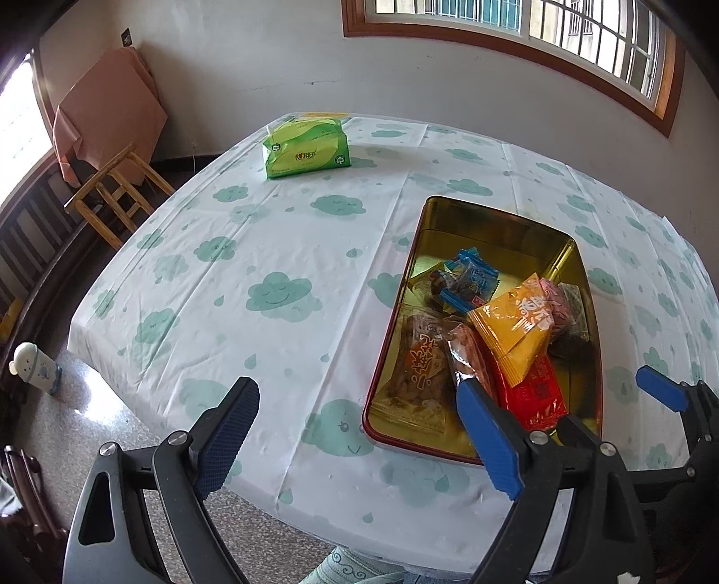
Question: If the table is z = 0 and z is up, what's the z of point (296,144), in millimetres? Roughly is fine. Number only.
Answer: 47

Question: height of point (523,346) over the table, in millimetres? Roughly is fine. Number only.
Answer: 52

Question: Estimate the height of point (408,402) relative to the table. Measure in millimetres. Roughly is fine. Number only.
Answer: 15

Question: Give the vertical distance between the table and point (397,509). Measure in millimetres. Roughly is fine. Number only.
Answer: 0

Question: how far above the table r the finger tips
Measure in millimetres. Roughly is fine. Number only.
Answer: 81

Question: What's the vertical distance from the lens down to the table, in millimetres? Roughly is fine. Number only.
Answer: 209

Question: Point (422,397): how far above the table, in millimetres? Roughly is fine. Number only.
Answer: 16

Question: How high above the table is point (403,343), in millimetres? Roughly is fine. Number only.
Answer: 23

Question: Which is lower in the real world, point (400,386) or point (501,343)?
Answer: point (400,386)

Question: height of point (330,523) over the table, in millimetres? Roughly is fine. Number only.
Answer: 0

